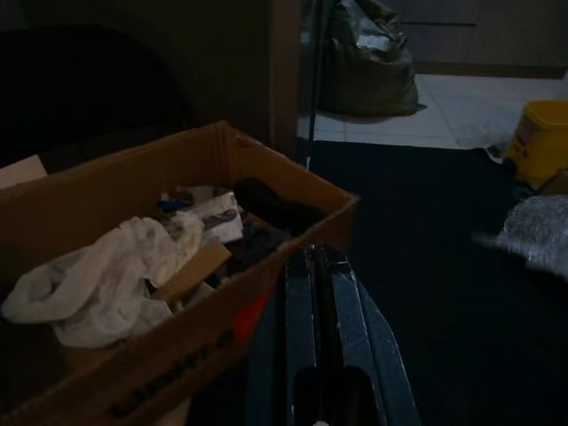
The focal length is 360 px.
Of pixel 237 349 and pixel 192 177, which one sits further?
pixel 192 177

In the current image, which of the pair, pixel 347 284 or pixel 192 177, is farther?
pixel 192 177

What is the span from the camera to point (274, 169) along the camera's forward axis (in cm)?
60.0

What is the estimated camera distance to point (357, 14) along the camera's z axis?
164.2 cm

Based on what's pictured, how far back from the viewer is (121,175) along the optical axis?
1.859 feet

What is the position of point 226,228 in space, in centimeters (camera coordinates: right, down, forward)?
(-9.4, 2.6, 56.2)

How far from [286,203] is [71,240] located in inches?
13.25

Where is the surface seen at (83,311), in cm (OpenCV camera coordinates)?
(-27.8, 13.7, 49.6)

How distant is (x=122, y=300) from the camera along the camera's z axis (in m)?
0.50

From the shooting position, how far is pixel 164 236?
52.9 centimetres

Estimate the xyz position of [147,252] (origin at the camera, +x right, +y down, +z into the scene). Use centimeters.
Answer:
(-20.0, 5.8, 52.0)

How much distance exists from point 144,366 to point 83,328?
7.55 inches

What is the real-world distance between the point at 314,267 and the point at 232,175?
1.992 feet

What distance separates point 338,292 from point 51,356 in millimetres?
553

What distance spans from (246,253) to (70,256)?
0.28 metres

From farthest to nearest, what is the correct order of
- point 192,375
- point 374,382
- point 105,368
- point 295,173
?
point 295,173
point 192,375
point 105,368
point 374,382

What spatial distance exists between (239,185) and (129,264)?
22.6 cm

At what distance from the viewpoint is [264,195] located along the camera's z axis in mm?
618

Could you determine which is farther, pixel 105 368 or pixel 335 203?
pixel 335 203

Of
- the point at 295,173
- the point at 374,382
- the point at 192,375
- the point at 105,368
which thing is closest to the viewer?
the point at 374,382

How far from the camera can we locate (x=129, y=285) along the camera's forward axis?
0.51 meters

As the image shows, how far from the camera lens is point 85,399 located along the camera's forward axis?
1.043ft

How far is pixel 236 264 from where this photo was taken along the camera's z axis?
0.51 metres
